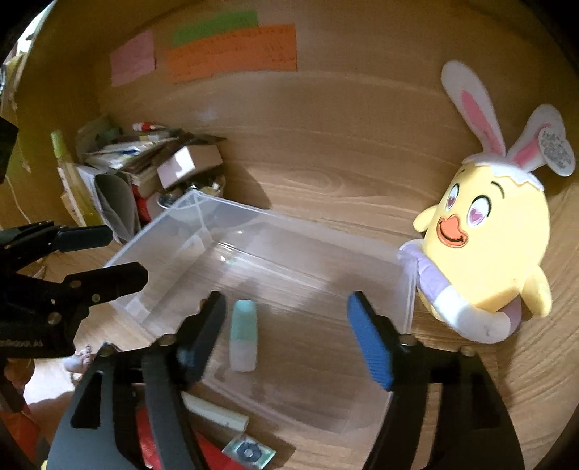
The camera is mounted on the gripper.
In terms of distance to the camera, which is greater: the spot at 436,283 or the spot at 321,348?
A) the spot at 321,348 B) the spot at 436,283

A

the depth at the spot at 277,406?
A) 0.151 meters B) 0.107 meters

A

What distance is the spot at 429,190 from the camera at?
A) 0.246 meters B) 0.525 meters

A

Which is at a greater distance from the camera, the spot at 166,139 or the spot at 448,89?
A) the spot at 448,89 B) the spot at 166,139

B

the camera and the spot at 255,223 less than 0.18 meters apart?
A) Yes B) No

B

